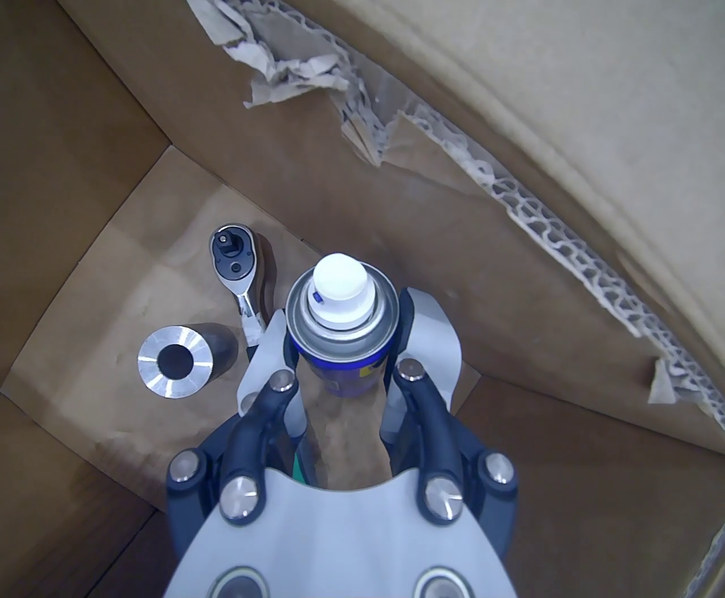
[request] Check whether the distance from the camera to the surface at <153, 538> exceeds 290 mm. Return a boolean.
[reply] false
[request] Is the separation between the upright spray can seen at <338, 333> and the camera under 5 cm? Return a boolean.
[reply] false
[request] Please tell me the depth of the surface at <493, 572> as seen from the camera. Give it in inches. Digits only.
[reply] 1.8
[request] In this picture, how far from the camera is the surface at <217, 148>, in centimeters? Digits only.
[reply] 14.0
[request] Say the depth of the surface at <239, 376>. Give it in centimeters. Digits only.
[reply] 19.2
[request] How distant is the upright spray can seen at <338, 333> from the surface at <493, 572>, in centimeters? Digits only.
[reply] 6.8
